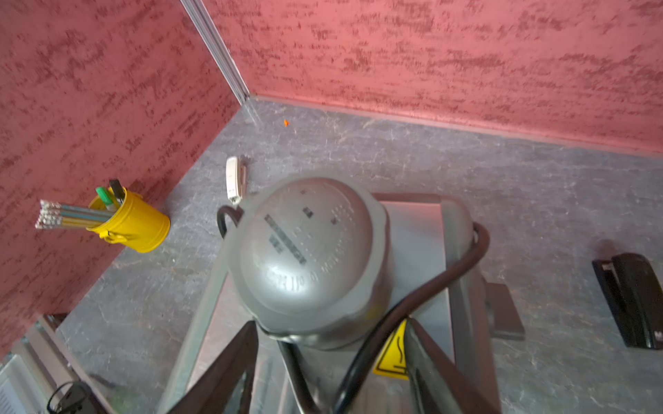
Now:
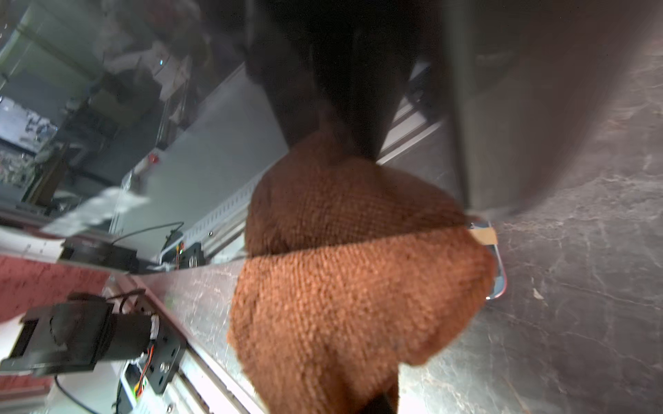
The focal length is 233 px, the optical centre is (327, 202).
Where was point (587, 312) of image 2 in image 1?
out of view
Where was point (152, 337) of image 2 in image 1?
out of view
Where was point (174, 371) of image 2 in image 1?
out of view
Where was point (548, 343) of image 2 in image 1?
out of view
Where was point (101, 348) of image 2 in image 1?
out of view
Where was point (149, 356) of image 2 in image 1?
out of view
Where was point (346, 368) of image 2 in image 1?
moved
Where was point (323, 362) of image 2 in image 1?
moved
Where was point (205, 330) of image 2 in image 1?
out of view
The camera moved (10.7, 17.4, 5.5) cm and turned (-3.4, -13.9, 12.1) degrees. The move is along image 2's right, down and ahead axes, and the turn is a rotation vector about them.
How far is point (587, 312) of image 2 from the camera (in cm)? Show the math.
In image 1: out of view, so can't triangulate
Depth ≈ 16.0 cm
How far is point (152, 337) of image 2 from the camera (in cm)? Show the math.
In image 1: out of view, so can't triangulate
Depth ≈ 36.9 cm
